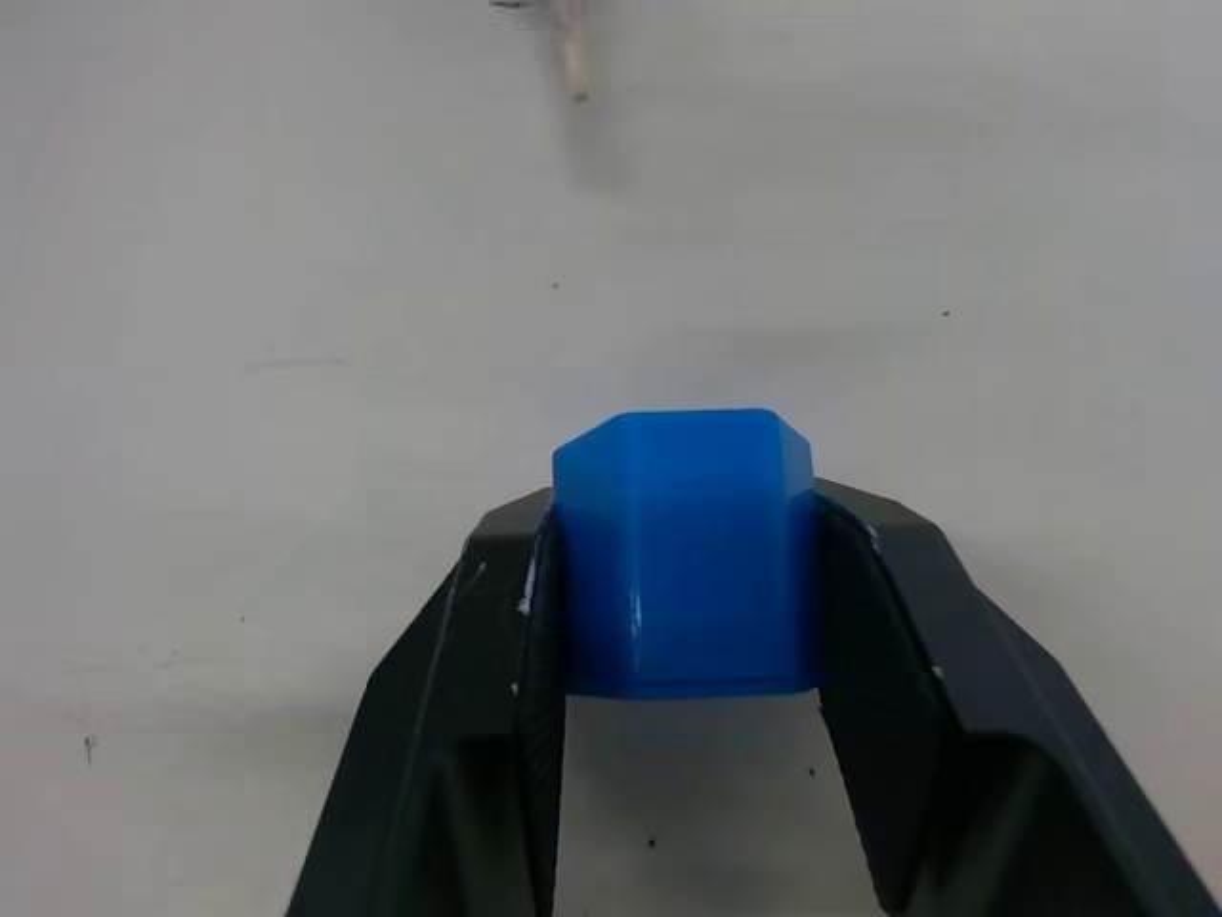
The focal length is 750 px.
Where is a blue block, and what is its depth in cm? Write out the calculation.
Position in the image: (684, 507)
Edge pixels: (682, 411), (690, 696)
Apparent size = √((690 - 682)² + (696 - 411)²) = 285 px
True size ≈ 3.0 cm
Depth = focal length × true size / apparent size = 750 × 3.0 / 285 = 7.9 cm
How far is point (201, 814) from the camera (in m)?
0.091
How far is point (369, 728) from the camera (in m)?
0.061
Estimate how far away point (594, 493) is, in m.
0.083
